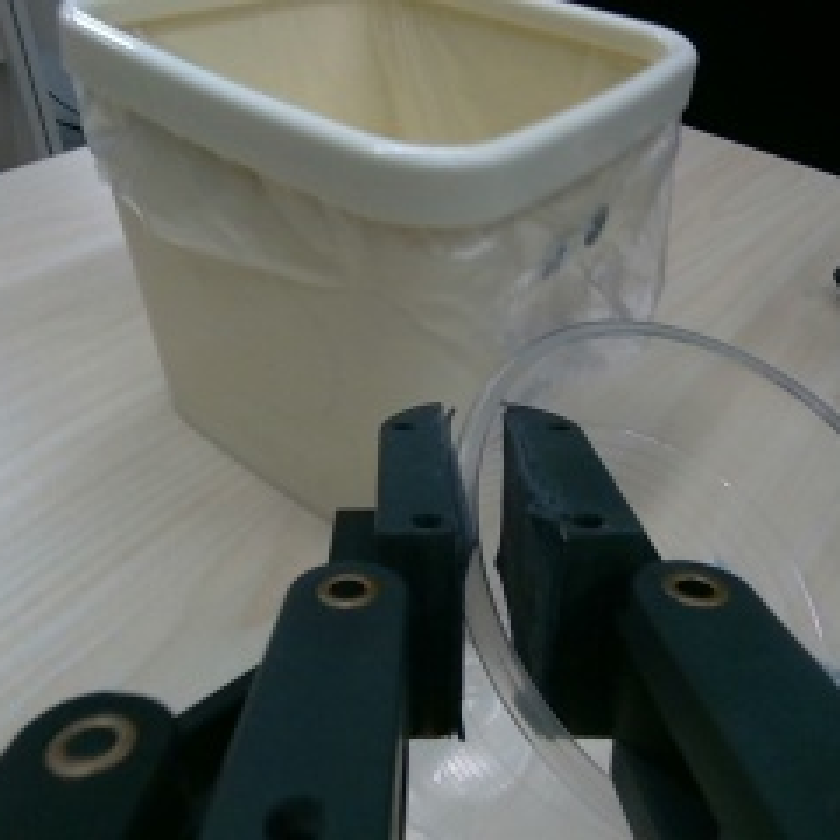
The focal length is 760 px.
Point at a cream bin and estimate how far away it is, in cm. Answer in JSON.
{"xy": [376, 211], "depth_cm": 17.3}
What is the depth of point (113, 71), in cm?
20.6
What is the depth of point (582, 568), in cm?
7.7
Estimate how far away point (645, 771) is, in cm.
7.1
